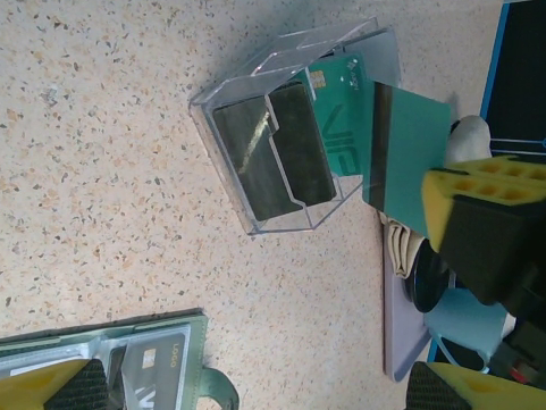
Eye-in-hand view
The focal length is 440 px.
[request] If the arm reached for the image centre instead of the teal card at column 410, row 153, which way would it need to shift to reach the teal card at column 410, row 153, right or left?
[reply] right
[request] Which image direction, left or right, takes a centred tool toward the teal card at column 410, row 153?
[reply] right
